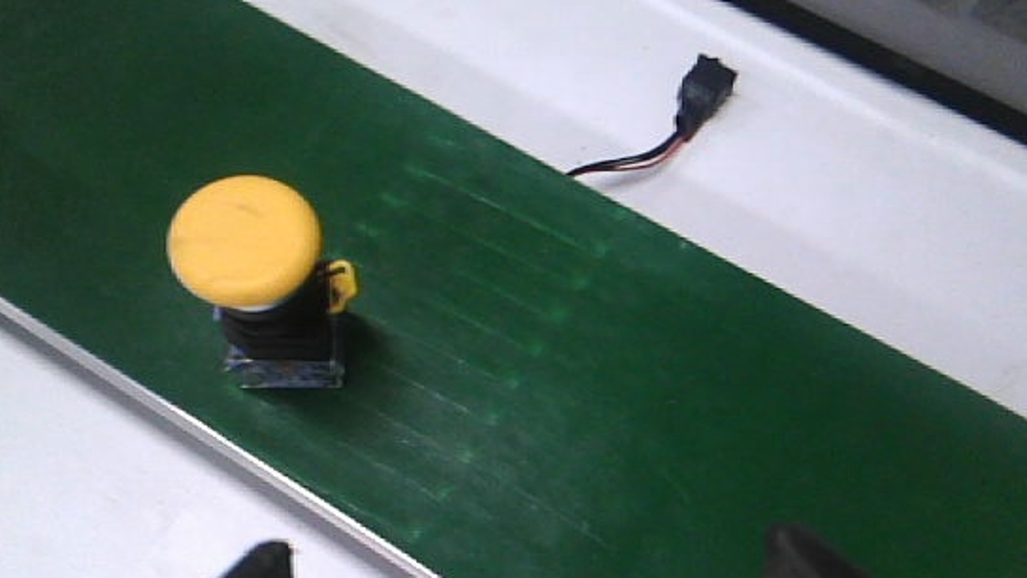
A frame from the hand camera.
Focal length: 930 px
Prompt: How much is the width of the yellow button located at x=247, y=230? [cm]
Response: 3.6 centimeters

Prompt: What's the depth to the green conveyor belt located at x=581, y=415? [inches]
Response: 11.9 inches

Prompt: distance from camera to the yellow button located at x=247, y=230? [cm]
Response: 22.8 centimeters

